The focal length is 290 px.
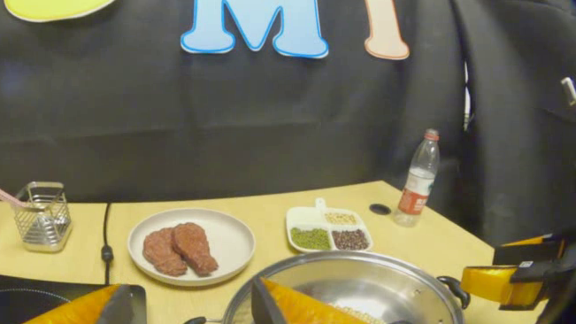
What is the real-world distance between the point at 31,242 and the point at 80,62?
1.376 ft

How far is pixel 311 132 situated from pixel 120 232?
53.6cm

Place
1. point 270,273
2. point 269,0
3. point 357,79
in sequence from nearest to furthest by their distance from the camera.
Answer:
1. point 270,273
2. point 269,0
3. point 357,79

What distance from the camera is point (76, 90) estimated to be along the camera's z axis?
442mm

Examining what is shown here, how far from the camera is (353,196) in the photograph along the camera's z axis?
0.75 metres

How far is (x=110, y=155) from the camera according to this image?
52.8cm

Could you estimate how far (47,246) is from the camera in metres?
0.32

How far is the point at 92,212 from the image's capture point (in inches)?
19.08

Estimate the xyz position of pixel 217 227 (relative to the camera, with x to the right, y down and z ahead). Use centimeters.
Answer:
(-12.6, 13.9, 50.2)

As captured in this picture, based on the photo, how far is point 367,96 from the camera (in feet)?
2.63

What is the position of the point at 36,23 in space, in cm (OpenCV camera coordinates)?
(-48.1, -33.2, 33.7)

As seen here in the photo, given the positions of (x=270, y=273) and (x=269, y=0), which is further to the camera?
(x=269, y=0)

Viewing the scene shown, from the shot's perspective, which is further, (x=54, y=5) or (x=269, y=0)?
(x=269, y=0)

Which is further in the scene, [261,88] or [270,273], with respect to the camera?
[261,88]

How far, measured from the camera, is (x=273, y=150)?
28.23 inches

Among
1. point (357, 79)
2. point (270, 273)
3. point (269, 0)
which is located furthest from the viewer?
point (357, 79)

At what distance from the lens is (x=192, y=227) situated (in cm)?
46.0

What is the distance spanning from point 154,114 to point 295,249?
42.7 centimetres

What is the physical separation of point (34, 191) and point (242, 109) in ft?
1.64

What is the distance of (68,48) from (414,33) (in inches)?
40.41

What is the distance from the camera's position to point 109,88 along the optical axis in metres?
0.48

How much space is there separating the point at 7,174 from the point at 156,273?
1.553 feet

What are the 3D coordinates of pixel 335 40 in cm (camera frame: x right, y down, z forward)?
(15.2, -36.3, 70.5)
